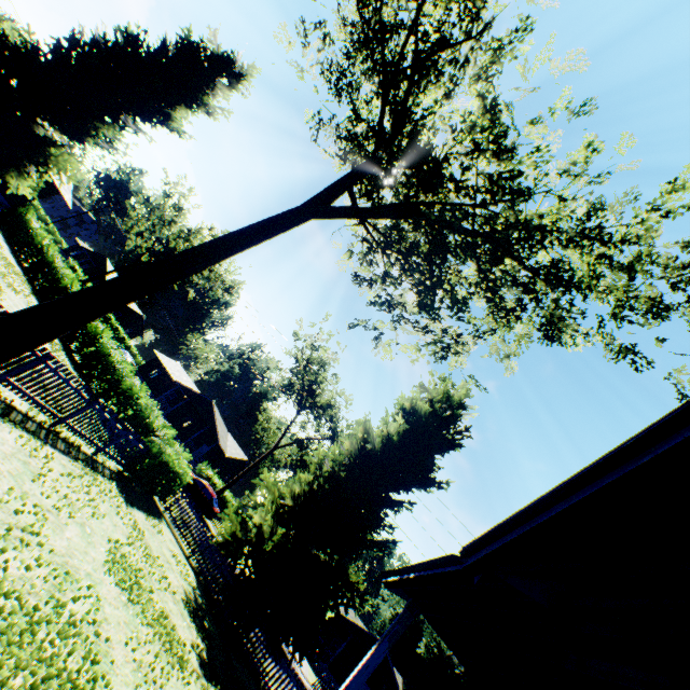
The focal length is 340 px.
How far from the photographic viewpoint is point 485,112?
1084 centimetres

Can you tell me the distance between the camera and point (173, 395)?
201ft

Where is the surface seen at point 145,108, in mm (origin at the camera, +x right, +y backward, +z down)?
(-13777, -23766, -16302)

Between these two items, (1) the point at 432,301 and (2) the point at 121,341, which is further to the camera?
(2) the point at 121,341

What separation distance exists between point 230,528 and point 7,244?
2363cm

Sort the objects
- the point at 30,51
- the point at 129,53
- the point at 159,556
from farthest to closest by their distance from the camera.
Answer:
the point at 129,53 > the point at 30,51 > the point at 159,556

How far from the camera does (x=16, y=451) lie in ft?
24.4

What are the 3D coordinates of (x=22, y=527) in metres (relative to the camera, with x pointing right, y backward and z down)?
(-5.62, -6.00, 3.18)

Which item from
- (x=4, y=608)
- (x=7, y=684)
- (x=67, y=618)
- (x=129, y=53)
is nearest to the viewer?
(x=7, y=684)

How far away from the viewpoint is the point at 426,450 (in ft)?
57.6

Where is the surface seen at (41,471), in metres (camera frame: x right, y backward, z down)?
(-6.93, -7.88, 2.89)

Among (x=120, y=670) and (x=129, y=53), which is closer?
(x=120, y=670)

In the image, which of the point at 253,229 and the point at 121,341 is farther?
the point at 121,341

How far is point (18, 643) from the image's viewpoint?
4.41 meters

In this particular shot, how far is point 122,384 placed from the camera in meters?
19.0

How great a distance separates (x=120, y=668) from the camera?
6094mm

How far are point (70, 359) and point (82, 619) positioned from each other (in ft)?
54.3

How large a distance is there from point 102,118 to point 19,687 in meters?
28.1

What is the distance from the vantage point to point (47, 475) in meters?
7.95

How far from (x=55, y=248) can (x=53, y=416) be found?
21.2 metres

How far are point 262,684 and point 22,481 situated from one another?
12961 mm

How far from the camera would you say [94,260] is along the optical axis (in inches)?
2441

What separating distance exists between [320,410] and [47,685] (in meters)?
40.3
